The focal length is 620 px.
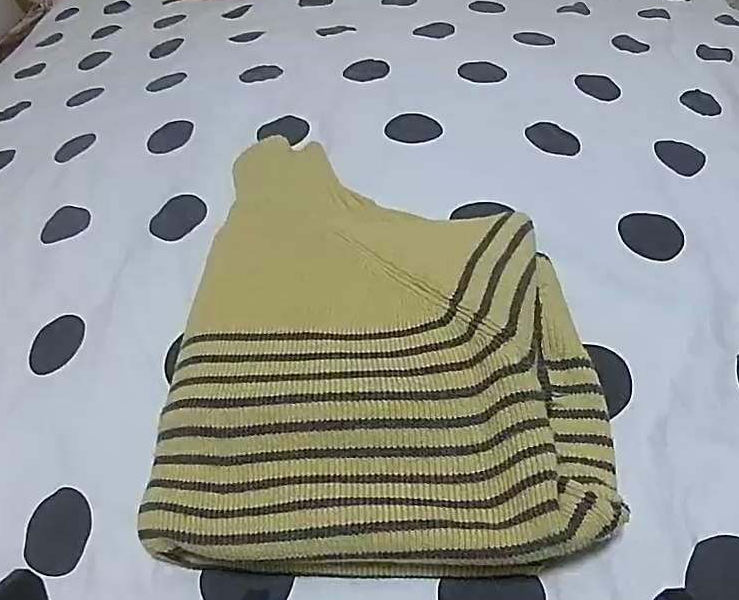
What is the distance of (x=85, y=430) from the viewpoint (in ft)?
1.45

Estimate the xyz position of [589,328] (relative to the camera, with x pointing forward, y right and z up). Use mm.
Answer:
(458, 171, -19)

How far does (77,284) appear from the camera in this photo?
0.56m

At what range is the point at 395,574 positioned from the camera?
0.34 metres

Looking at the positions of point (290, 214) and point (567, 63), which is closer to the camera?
point (290, 214)

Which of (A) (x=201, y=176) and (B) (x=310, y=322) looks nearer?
(B) (x=310, y=322)

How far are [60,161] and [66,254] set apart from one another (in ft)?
0.74

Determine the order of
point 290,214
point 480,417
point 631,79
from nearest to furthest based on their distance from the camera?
point 480,417
point 290,214
point 631,79

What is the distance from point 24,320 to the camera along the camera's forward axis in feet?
1.77

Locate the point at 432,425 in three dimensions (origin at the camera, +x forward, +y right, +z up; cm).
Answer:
(36.1, 3.8, -7.5)

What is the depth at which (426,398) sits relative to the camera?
36.9cm

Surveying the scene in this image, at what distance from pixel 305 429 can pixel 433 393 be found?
3.22 inches

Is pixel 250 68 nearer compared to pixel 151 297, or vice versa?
pixel 151 297

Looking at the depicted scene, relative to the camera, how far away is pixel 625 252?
20.28 inches

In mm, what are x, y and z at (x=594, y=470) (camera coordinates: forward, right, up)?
(346, 137, -102)

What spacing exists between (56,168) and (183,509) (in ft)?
1.91

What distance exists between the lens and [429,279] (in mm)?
419

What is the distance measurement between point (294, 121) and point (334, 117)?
48mm

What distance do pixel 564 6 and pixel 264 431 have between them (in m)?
0.97

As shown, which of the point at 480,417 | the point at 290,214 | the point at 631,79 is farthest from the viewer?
the point at 631,79

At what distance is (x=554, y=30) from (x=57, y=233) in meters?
0.77

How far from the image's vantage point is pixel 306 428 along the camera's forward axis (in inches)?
14.54

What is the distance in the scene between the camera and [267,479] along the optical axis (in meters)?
0.36
